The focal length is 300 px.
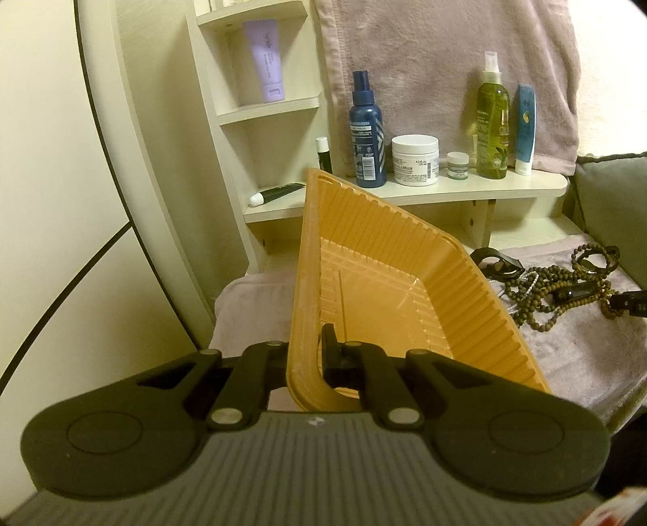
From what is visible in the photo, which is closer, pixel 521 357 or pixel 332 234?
pixel 521 357

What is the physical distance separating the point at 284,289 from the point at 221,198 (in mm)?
198

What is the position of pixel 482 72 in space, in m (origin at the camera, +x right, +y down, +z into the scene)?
(0.222, -0.248, 0.302)

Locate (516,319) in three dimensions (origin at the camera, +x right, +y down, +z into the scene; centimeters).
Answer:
(21.6, 6.7, 26.8)

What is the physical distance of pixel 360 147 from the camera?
0.350 meters

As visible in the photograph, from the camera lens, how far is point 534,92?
0.943ft

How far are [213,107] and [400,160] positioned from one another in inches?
9.24

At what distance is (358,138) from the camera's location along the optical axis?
34.4cm

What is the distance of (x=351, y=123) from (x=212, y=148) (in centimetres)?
21.5

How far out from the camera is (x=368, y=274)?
0.323 metres

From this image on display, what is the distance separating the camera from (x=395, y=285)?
330mm

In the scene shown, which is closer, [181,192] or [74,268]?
[74,268]

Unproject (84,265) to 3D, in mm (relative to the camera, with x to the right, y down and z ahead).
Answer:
(-319, 11, 320)

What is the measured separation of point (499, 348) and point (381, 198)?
222 millimetres

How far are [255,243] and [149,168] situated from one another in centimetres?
20.8

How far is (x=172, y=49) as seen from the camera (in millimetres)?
325

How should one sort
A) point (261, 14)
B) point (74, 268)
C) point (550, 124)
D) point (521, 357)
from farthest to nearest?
1. point (550, 124)
2. point (74, 268)
3. point (261, 14)
4. point (521, 357)

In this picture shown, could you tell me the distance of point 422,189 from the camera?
0.352m

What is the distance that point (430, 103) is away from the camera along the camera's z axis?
347 millimetres

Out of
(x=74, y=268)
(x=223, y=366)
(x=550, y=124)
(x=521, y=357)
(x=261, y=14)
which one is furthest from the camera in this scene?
(x=550, y=124)

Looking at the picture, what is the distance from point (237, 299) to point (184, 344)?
0.280 metres

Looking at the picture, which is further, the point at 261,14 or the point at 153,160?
the point at 153,160

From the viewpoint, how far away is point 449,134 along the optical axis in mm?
370
